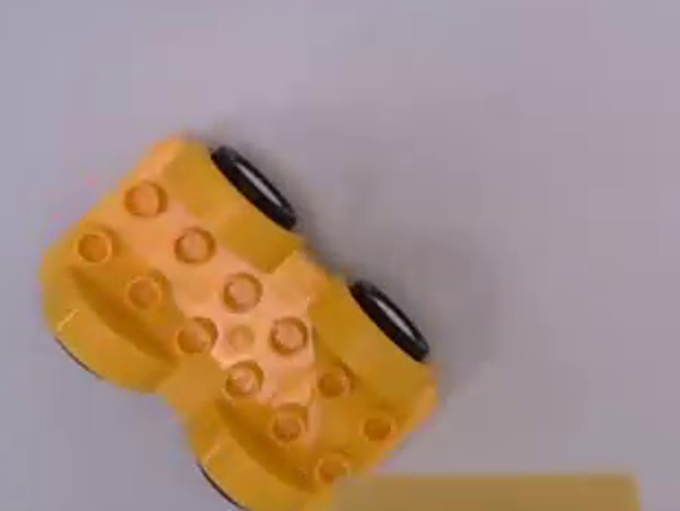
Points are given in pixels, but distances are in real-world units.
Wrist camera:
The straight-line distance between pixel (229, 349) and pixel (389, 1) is 4 inches.
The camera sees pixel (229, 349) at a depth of 8 inches.
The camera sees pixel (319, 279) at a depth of 8 inches.
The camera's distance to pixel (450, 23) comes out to 9 inches.
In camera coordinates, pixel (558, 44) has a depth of 9 inches.
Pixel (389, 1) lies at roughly 9 inches from the camera.
